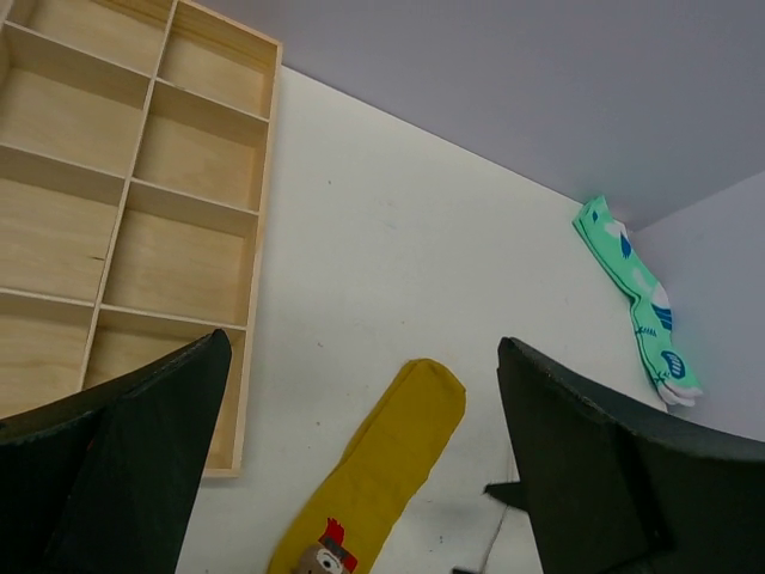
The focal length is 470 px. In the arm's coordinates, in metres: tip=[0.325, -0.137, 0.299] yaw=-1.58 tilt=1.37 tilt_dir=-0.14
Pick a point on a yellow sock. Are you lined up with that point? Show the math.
Yellow sock: at (399, 441)
Where the gripper would land if it went straight down: (180, 444)
Offset right in the image ≈ 0.205 m
Offset up in the image ≈ 0.019 m
Image right, in the arm's axes = (cos(yaw), sin(yaw)) = (cos(-1.58), sin(-1.58)) = (-0.009, -1.000)
Image up, in the arm's axes = (-sin(yaw), cos(yaw)) = (1.000, -0.009)
Move = offset right * image right + offset up * image up = 0.205 * (-0.009, -1.000) + 0.019 * (1.000, -0.009) = (0.017, -0.205) m
Target = tip + move = (0.325, -0.137) + (0.017, -0.205) = (0.342, -0.342) m
Length of the move = sqrt(0.017^2 + (-0.205)^2) = 0.206 m
Lined up (within 0.02 m)? 0.206 >= 0.02, so no
